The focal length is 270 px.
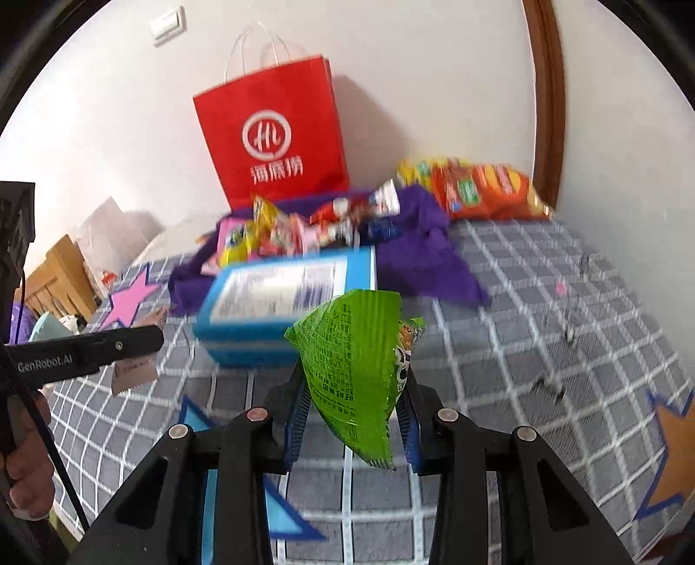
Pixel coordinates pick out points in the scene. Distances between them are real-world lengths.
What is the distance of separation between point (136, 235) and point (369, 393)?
740 mm

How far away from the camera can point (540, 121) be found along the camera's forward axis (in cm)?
40.4

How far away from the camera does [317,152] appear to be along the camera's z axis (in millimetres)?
386

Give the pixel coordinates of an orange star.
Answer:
(678, 452)

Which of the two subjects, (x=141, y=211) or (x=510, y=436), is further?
(x=141, y=211)

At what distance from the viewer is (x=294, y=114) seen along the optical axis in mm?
338

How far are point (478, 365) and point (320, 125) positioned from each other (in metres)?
0.39

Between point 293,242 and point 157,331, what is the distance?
0.657 ft

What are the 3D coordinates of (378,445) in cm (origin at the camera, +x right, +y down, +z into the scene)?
(0.8, 4.8, 7.6)

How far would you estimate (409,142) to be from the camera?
482 mm

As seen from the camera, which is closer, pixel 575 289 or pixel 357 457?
pixel 357 457

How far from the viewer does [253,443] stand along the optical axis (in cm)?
6.3

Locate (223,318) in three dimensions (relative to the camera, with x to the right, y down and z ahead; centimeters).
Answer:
(-10.5, 1.8, 19.8)

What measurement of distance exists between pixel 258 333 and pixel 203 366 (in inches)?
3.88

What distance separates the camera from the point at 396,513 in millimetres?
122

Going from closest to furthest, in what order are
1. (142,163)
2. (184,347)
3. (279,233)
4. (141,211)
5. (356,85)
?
(184,347) → (279,233) → (356,85) → (142,163) → (141,211)

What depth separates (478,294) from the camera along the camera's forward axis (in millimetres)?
240

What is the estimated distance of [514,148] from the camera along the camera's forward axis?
1.545 ft

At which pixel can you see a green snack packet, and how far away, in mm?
(352, 361), 80 mm
